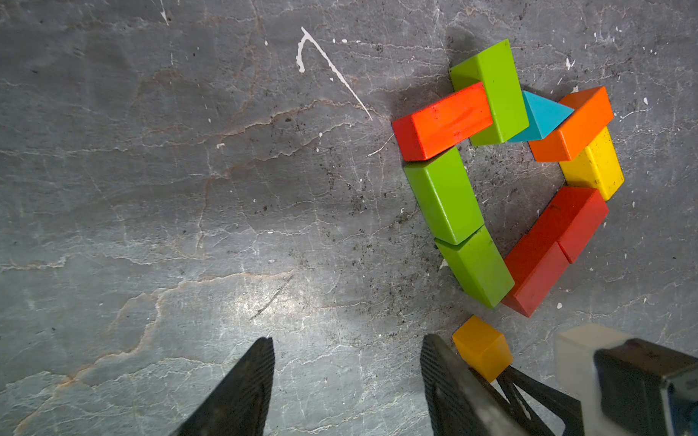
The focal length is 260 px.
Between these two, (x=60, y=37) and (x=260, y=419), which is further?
(x=60, y=37)

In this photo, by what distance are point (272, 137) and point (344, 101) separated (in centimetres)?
5.4

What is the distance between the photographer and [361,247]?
0.193 metres

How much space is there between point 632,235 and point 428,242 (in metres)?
0.278

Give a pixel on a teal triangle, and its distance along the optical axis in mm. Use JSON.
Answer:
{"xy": [544, 114], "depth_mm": 192}

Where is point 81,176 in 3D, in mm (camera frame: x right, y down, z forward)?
(-144, -21, 136)

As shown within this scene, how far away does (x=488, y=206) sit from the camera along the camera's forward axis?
0.740ft

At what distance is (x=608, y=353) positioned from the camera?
0.393 ft

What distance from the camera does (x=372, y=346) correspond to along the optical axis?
0.208 m

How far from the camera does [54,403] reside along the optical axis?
0.148 metres

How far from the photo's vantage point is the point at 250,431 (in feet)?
0.274

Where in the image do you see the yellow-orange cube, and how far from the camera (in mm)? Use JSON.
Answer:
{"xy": [482, 347], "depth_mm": 210}

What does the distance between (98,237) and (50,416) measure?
0.101 m

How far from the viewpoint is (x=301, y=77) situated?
16.2 cm

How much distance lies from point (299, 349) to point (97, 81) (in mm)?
193

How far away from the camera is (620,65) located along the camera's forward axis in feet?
0.828

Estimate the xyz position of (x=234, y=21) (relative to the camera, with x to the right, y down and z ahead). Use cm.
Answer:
(-6.7, -10.8, 14.6)

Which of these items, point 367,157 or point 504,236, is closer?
point 367,157

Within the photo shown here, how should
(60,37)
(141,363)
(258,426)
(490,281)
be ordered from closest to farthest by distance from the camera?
(258,426) < (60,37) < (141,363) < (490,281)
